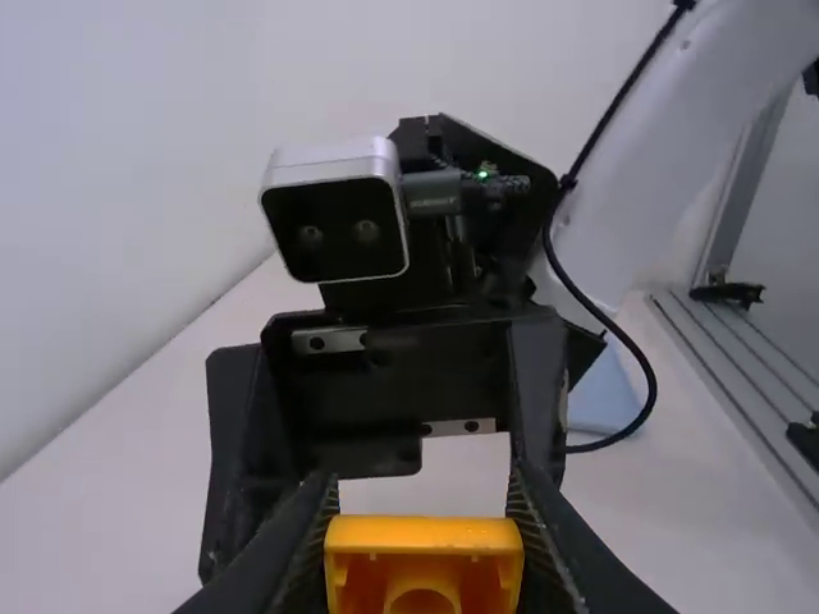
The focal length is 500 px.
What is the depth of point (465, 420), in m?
0.20
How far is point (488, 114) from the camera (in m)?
0.83
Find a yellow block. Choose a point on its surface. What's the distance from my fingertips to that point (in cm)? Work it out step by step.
Where the fingertips would meet: pixel (423, 493), depth ≈ 9.5 cm
Yellow block: pixel (388, 563), depth ≈ 8.1 cm
Ahead = object depth − fingertip depth = 8.1 − 9.5 = -1.4 cm
Right of the fingertips ≈ -0.6 cm
Down from the fingertips ≈ 0.6 cm
Straight-line distance = √(ahead² + right² + down²) = √((-1.4)² + (-0.6)² + 0.6²) = 1.6 cm
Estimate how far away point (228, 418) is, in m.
0.15
